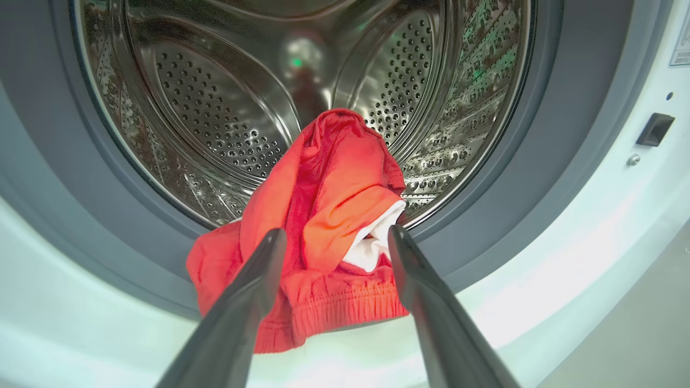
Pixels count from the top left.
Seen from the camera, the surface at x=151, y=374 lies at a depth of 16.9 cm.
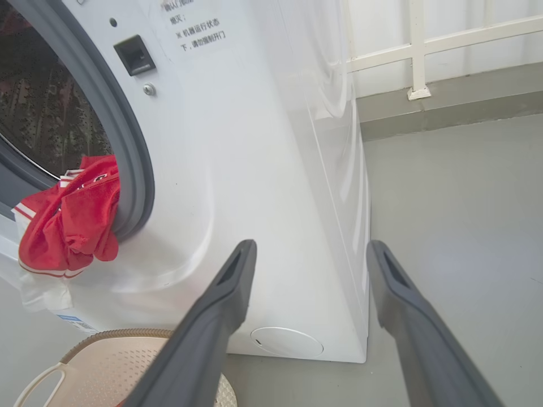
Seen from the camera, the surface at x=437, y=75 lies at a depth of 79.6 cm.
